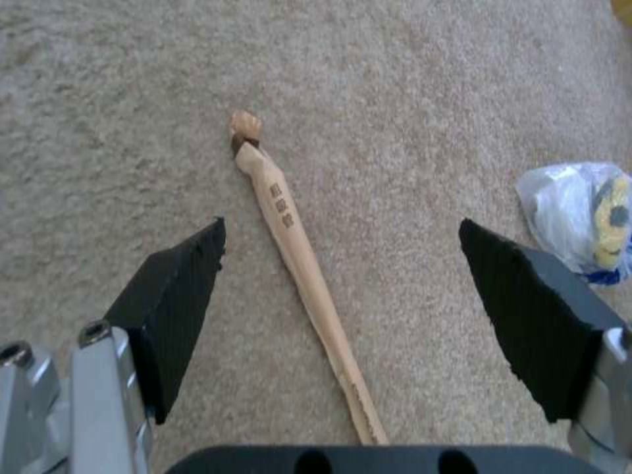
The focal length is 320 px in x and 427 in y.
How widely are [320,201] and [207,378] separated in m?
0.103

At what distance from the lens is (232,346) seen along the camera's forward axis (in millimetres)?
169

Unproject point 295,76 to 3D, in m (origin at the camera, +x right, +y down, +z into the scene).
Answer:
(-0.016, -0.081, 0.219)

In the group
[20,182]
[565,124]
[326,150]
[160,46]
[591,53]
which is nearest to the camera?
[20,182]

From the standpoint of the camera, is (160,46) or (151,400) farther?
(160,46)

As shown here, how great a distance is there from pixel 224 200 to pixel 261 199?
0.021 meters

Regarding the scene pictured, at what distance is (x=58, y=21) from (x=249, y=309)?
0.148 m

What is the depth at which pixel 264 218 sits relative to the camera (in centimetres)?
18.9

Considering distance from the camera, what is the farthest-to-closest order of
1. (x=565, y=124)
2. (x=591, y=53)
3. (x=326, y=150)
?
(x=591, y=53) > (x=565, y=124) > (x=326, y=150)

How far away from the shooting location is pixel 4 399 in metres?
0.061

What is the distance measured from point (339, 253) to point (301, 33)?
0.122 meters

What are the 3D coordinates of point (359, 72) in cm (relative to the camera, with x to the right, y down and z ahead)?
(3.1, -9.4, 24.6)

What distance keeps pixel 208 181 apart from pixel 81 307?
7.5 centimetres

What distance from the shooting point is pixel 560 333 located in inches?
3.20

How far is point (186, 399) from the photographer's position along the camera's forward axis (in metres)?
0.155

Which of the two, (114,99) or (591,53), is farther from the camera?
(591,53)

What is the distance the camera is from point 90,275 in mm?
148

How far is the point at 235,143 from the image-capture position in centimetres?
18.4

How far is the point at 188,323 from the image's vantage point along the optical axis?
9.8 cm

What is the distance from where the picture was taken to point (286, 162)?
202 mm

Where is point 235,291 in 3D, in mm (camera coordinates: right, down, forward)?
(-46, 23, 174)

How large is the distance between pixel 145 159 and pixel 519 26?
42.4cm

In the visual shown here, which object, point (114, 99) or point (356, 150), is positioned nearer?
point (114, 99)
